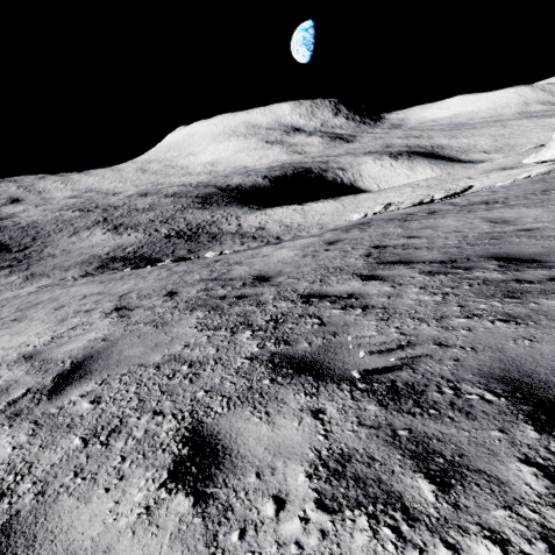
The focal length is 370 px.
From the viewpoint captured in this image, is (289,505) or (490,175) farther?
(490,175)

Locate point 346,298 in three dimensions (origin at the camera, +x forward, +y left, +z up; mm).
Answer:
(4742, -858, -269)

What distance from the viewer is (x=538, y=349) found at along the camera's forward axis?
2.59m

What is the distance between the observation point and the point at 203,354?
368cm

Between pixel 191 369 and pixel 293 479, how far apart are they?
5.86 feet

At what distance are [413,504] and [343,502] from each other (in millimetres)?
284

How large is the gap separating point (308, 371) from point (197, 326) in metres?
2.26

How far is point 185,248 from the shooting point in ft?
151

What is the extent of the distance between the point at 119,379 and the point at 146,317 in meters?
2.54

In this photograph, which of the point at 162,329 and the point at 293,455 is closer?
the point at 293,455

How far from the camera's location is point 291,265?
8.17 m

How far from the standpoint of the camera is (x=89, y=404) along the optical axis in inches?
119

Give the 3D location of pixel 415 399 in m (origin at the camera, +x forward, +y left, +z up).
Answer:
(2.25, -0.82, -0.73)

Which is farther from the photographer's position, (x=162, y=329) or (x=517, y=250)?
(x=517, y=250)

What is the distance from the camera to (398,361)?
109 inches

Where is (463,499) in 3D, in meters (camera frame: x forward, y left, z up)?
(1.52, -0.75, -0.90)

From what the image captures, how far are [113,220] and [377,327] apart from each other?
265ft

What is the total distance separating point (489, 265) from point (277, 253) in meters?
6.66

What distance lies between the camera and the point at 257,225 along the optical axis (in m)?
56.7

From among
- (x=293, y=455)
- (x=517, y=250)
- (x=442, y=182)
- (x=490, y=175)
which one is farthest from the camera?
(x=442, y=182)

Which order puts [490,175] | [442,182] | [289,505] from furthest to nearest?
[442,182] → [490,175] → [289,505]

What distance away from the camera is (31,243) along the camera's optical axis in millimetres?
62216

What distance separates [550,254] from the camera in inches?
209
